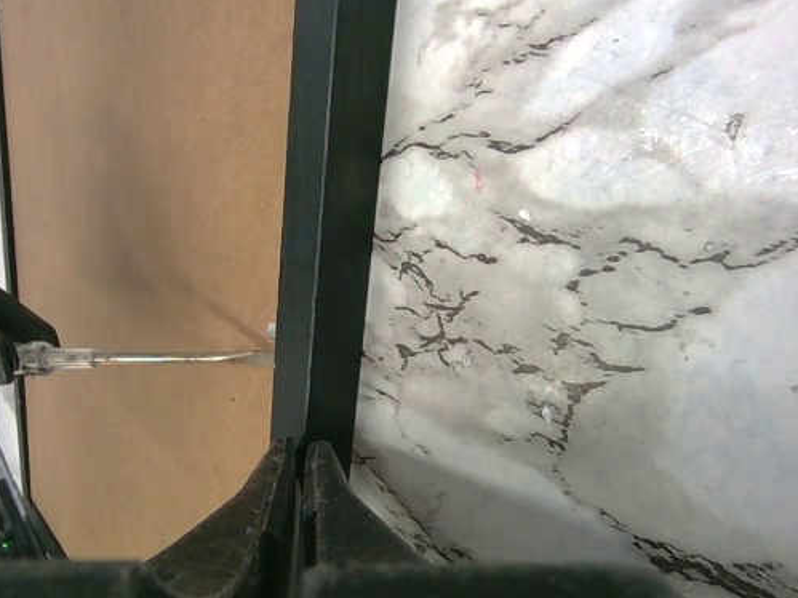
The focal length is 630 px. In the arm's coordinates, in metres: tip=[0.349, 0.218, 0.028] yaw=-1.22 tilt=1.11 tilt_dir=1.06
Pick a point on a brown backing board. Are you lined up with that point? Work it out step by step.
Brown backing board: pixel (149, 88)
Where the gripper would land if it went straight down: (351, 445)
Offset right in the picture ~ -0.087 m
Offset up in the picture ~ 0.106 m
Picture right, in the arm's axes = (cos(yaw), sin(yaw)) = (cos(-1.22), sin(-1.22)) = (0.344, -0.939)
Picture up, in the arm's axes = (-sin(yaw), cos(yaw)) = (0.939, 0.344)
Move = offset right * picture right + offset up * picture up = -0.087 * (0.344, -0.939) + 0.106 * (0.939, 0.344) = (0.070, 0.118) m
New position = tip + move = (0.349, 0.218) + (0.070, 0.118) = (0.419, 0.336) m
Length of the move = sqrt(0.070**2 + 0.118**2) = 0.137 m
Lined up (within 0.02 m)? 0.137 >= 0.02, so no
